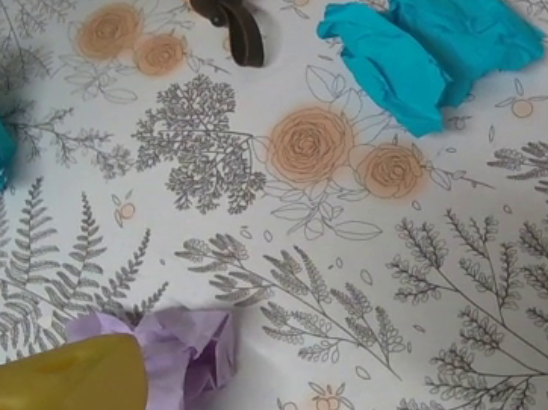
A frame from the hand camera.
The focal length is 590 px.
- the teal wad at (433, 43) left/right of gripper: Right
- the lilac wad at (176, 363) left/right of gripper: Left
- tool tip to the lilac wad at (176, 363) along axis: 3.5 inches
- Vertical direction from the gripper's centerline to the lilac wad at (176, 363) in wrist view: Down
